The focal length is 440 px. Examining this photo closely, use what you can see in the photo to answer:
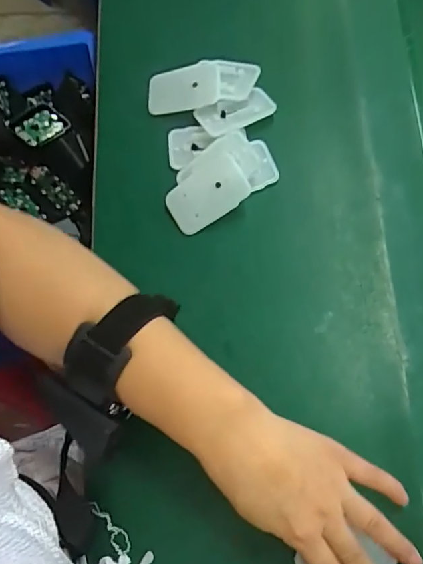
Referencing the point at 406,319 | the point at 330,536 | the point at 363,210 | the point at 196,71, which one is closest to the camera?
the point at 330,536

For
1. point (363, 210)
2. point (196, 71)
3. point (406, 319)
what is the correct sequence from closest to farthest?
point (406, 319), point (363, 210), point (196, 71)

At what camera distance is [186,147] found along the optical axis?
43.7 centimetres

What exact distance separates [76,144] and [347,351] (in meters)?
0.467

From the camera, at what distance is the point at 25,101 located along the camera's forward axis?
714 millimetres

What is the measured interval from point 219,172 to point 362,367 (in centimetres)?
19.9

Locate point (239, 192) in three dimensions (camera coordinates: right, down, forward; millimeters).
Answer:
(28, -69, 395)

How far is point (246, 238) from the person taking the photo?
1.273ft

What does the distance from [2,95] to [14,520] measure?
63.5cm

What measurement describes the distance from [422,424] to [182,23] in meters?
0.825

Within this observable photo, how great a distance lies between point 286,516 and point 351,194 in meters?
0.272

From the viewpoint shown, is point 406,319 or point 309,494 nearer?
point 309,494

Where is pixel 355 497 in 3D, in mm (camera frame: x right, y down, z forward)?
(91, 136, 247)

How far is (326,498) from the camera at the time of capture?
9.49 inches

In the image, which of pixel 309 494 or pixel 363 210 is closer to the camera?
pixel 309 494

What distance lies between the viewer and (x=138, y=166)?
0.452 metres

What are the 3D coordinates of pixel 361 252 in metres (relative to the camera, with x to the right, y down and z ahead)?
(0.128, -0.022, 0.369)

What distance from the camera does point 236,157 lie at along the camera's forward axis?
0.404m

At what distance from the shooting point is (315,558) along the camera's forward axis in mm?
240

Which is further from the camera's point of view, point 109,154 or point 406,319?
point 109,154

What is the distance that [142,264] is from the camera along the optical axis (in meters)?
0.409

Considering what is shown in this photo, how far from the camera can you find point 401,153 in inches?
15.67

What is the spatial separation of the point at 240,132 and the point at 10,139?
0.339 m
